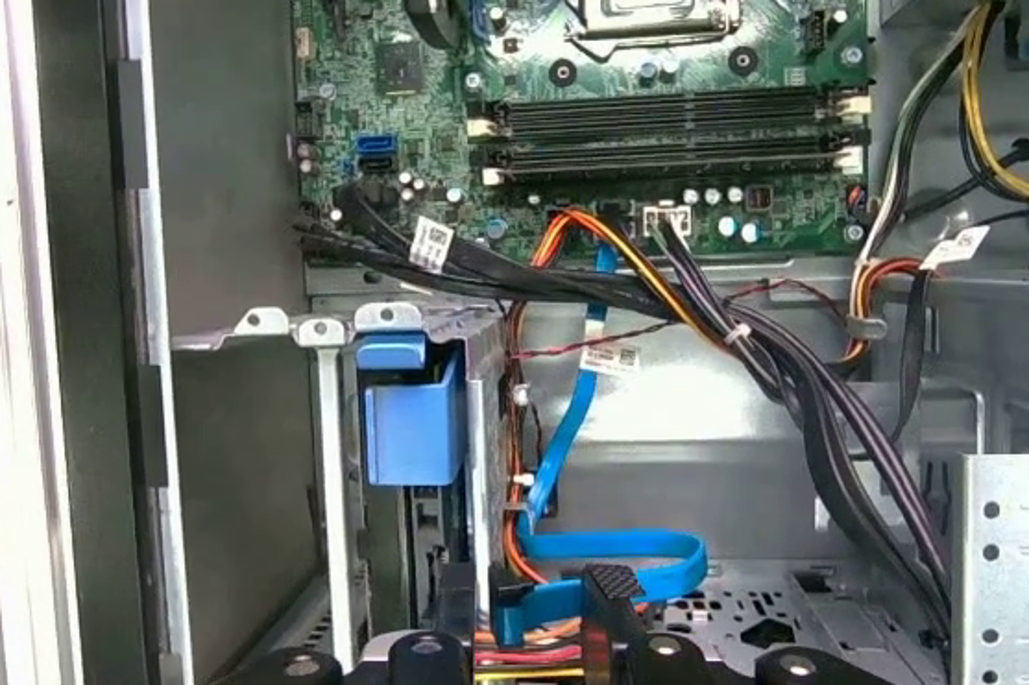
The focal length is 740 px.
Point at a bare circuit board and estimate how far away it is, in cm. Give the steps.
Location: (627, 39)
Opposite edges: (296, 60), (869, 60)
Size in pixels = 869 - 296 = 573 px
True size ≈ 24.6 cm
Depth = focal length · true size / size in pixels = 740 · 24.6 / 573 = 31.8 cm
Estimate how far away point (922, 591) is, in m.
0.203
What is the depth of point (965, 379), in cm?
23.1
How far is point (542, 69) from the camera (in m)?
0.317
